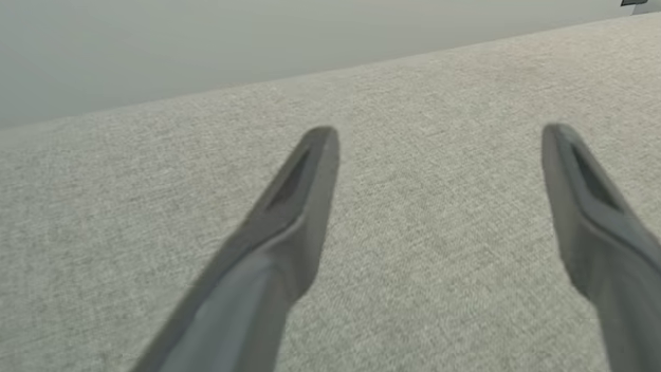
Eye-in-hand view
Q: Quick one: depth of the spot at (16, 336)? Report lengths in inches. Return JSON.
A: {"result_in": 5.9}
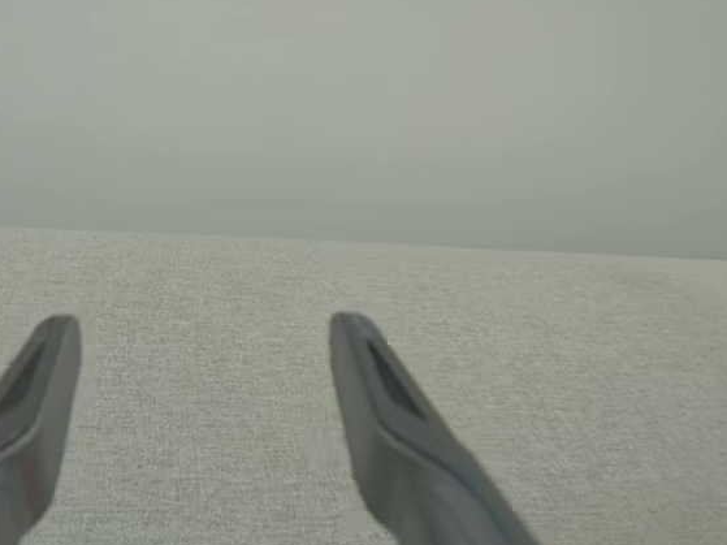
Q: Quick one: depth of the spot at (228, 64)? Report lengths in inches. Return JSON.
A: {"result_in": 23.6}
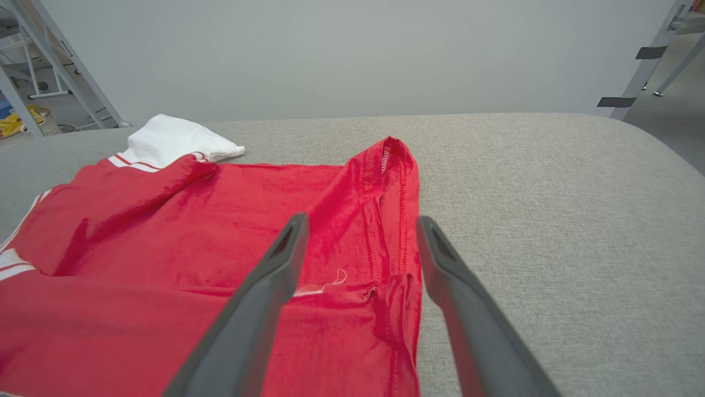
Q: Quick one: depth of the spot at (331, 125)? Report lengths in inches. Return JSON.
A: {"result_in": 14.7}
